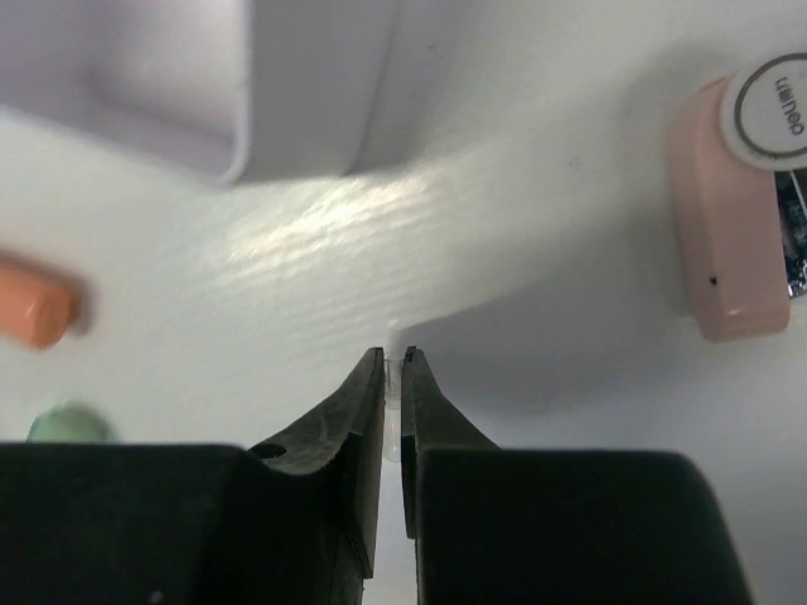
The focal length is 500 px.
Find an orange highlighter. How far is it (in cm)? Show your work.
Position in the image: (38, 305)
Endpoints: (17, 341), (43, 277)
Size in pixels = sqrt((43 - 17)^2 + (341 - 277)^2) = 69 px
Physical size ≈ 2.3 cm
Depth = focal length * physical size / size in pixels = 500 * 2.3 / 69 = 16.7 cm
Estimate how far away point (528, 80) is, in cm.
13.5
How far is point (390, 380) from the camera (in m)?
0.12
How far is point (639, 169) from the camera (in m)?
0.14
